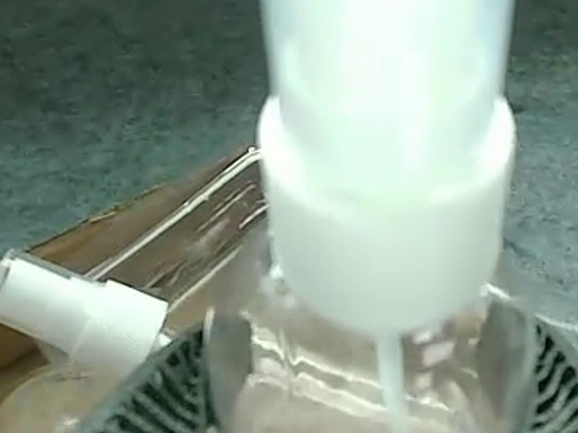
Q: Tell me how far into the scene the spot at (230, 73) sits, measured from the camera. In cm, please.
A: Around 34.4cm
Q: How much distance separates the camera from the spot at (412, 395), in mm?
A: Around 96mm
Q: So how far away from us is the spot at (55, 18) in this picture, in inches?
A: Around 14.5in
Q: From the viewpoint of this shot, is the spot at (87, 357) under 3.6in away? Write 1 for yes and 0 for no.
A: 0
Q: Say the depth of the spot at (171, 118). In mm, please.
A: Around 323mm
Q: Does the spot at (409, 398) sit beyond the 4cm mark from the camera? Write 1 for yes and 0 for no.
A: 1
